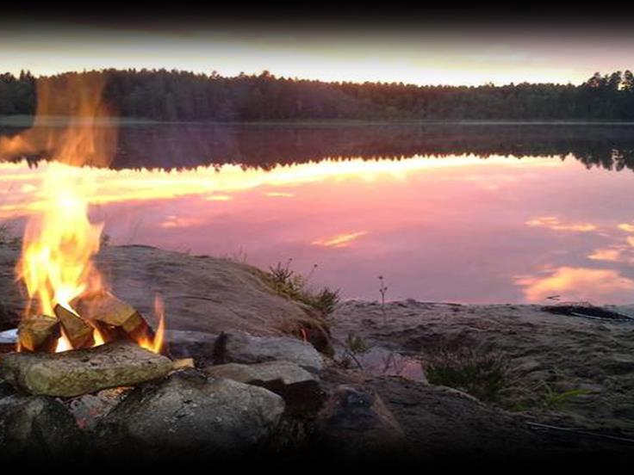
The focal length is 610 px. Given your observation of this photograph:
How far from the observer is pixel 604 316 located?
8.16 metres

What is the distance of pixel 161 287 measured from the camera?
6.38 metres

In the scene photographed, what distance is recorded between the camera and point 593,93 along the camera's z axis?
218 feet

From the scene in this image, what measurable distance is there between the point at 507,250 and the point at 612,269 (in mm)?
2140

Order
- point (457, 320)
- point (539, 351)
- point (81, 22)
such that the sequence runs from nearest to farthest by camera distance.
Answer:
point (81, 22) → point (539, 351) → point (457, 320)

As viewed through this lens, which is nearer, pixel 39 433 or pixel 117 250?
pixel 39 433

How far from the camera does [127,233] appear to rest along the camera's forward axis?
13.1m

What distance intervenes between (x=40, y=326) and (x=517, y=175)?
2687 cm

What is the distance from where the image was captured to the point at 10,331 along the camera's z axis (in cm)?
359

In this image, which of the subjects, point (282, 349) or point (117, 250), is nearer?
point (282, 349)

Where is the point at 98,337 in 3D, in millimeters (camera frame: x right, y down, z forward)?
(-1250, 574, 3525)

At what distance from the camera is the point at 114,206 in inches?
652

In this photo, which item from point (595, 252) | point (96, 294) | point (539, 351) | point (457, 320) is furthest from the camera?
point (595, 252)

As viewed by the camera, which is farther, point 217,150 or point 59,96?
point 59,96

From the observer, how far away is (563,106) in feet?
240

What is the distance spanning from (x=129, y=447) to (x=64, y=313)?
961mm

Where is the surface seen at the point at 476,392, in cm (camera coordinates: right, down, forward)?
(134, 130, 513)

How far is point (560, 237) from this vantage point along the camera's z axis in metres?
14.2

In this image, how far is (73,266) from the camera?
167 inches

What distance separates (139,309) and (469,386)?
296cm

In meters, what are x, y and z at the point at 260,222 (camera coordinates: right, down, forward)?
(-1.39, -0.37, 15.19)

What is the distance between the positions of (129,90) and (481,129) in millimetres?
40198

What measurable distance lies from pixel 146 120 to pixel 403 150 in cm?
3210
